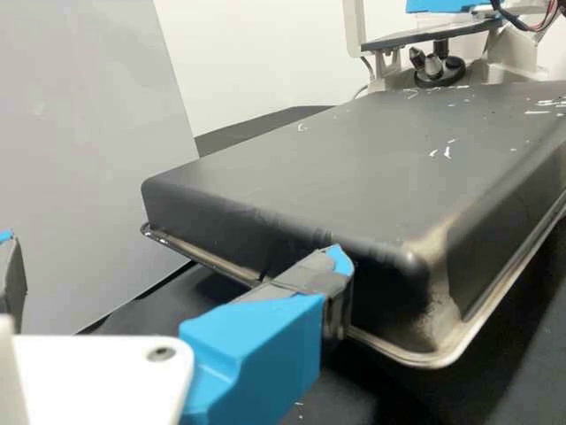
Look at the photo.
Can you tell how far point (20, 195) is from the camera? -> 12.3 in.
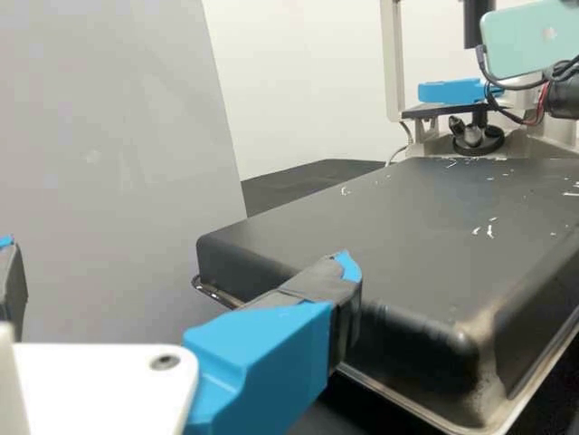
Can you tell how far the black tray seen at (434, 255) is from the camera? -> 10.3 in.
